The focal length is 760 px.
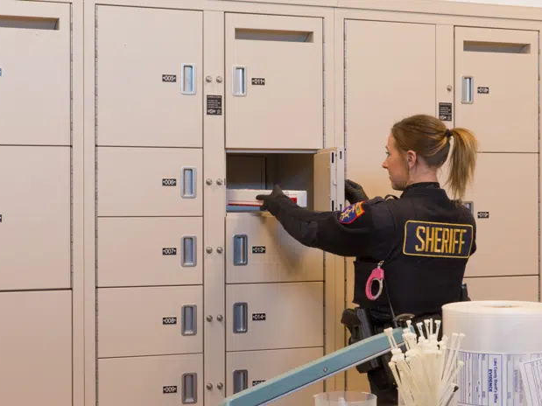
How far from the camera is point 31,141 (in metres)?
2.67

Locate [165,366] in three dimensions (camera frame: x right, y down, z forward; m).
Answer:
(-0.39, 0.60, 2.79)

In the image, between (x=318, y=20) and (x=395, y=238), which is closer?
(x=395, y=238)

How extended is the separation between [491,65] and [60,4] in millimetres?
1691

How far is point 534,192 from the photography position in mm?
3145

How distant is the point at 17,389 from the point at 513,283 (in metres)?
1.96

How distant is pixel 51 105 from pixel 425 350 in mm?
1979

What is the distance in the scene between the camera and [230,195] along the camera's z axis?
2.85m

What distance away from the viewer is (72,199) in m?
2.70

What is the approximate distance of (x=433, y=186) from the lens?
229 centimetres

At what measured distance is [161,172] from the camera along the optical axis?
9.08 ft

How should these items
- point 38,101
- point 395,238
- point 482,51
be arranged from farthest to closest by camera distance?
point 482,51, point 38,101, point 395,238

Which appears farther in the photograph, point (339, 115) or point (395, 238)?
point (339, 115)

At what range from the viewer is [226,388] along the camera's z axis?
9.32 ft

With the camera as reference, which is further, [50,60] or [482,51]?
[482,51]

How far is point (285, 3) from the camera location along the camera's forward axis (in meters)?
2.86

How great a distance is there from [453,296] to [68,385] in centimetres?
139

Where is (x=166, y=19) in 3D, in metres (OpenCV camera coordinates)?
(-0.38, -0.67, 2.77)

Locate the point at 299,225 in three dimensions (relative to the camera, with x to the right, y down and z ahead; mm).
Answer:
(90, 69, 2363)

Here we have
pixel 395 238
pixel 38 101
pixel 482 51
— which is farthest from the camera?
pixel 482 51

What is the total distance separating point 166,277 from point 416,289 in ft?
3.23

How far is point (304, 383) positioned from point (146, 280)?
1.70 meters

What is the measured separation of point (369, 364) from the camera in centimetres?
217
